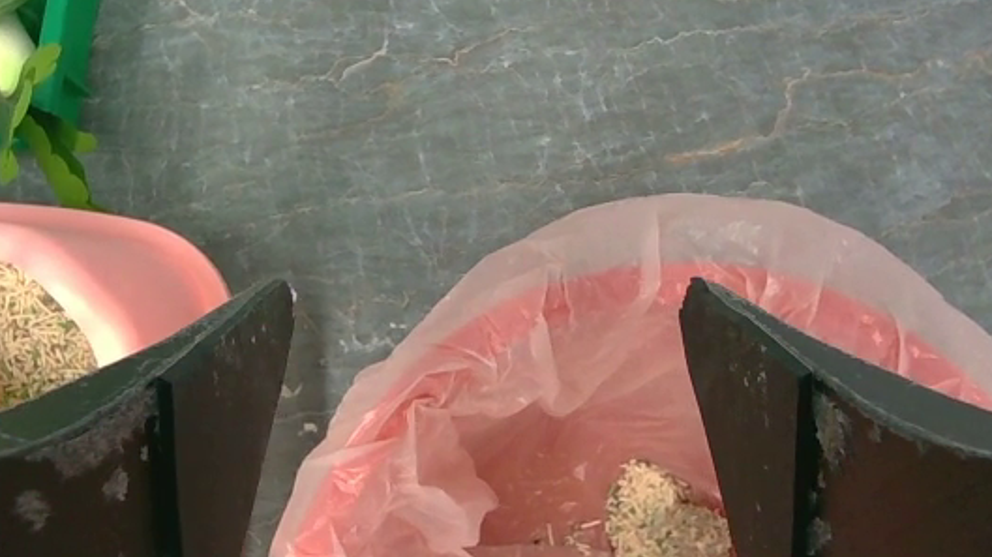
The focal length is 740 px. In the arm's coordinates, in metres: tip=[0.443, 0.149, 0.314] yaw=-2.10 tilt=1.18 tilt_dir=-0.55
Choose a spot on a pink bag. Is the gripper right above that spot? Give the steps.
Pink bag: at (441, 535)
Spot straight below the gripper: (472, 341)
Error right in the image ≈ -0.009 m
Error up in the image ≈ -0.060 m
Image right, in the arm's axes = (cos(yaw), sin(yaw)) = (cos(-2.10), sin(-2.10)) = (-0.505, -0.863)
Image up, in the arm's axes = (-sin(yaw), cos(yaw)) = (0.863, -0.505)
Move = error right * image right + error up * image up = -0.009 * (-0.505, -0.863) + (-0.060) * (0.863, -0.505) = (-0.047, 0.038) m
New position = tip + move = (0.443, 0.149) + (-0.047, 0.038) = (0.396, 0.187) m
Distance to move = sqrt((-0.047)^2 + 0.038^2) = 0.060 m
Lined up (within 0.02 m)? 0.060 >= 0.02, so no
